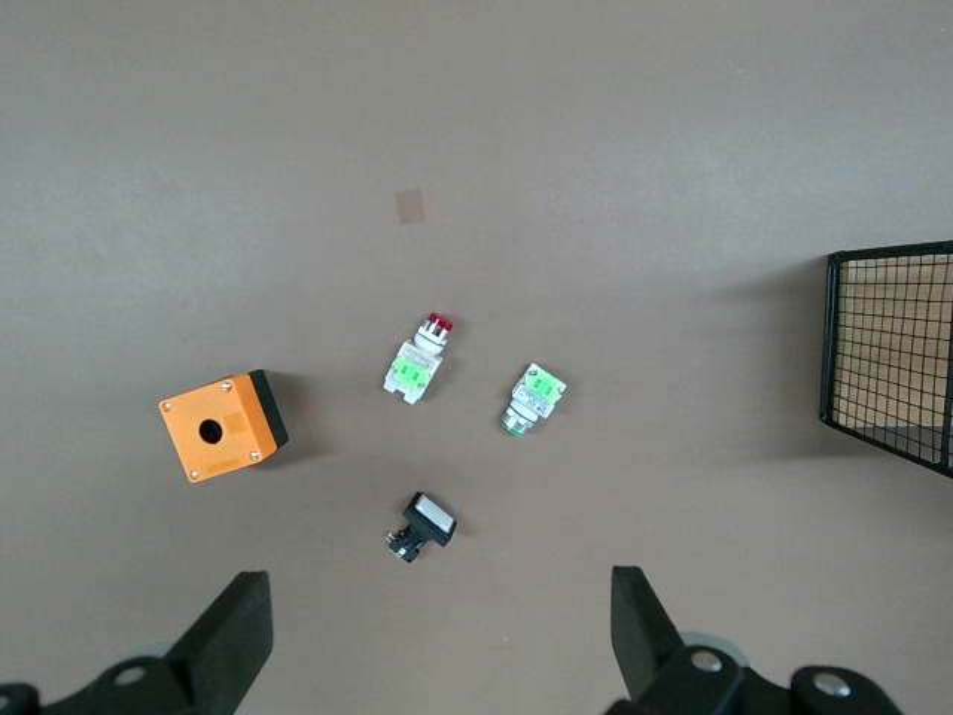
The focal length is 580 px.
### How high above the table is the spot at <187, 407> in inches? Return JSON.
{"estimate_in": 2.5}

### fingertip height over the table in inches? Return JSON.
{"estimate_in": 15.2}

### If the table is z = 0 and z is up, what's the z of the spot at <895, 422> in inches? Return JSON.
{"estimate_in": 0.8}

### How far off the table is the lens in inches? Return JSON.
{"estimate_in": 21.3}

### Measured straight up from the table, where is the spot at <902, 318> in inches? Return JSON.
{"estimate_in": 0.8}

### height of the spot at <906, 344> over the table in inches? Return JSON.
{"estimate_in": 0.7}

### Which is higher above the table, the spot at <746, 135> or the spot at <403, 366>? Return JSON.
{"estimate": "spot at <403, 366>"}

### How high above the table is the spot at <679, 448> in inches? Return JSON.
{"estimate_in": 0.0}

